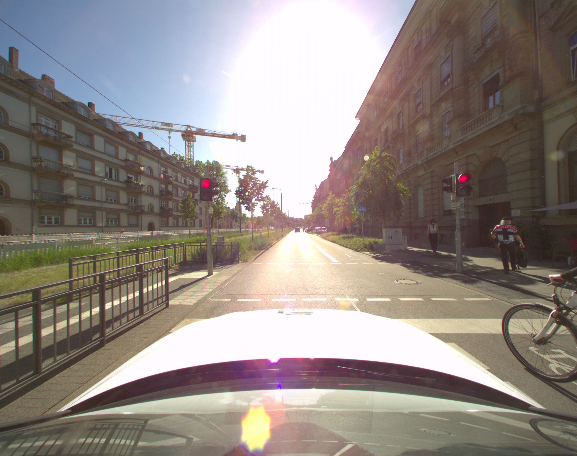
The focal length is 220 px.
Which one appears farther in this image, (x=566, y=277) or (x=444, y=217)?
(x=444, y=217)

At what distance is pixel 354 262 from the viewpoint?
31.4 ft

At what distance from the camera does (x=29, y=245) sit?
37.2 ft

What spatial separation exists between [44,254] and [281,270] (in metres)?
12.8

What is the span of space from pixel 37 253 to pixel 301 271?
13311mm

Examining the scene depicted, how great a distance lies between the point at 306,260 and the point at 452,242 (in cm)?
1094

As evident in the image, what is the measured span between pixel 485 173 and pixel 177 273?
1656cm

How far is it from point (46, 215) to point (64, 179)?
4231 millimetres

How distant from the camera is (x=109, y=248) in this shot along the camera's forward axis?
46.8 feet

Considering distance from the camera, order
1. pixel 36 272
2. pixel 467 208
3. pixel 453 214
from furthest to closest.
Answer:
pixel 453 214, pixel 467 208, pixel 36 272

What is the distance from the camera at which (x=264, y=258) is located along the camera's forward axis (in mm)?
10928

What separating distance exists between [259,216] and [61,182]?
55.3 meters

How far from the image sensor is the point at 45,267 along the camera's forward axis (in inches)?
406

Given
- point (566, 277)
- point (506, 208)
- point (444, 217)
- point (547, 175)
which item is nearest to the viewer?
point (566, 277)

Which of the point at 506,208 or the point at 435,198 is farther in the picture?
the point at 435,198

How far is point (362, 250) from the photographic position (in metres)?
14.2

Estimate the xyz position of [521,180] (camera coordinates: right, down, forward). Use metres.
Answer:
(10.51, -2.08, 9.90)

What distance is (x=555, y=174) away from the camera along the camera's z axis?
344 inches

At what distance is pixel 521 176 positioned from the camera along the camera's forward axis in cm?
984

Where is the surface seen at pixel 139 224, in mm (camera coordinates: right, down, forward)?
(-24371, -394, 34461)

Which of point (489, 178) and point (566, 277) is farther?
point (489, 178)

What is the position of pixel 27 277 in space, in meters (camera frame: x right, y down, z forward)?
(-9.44, 1.78, 7.67)

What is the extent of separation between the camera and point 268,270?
7.82 m
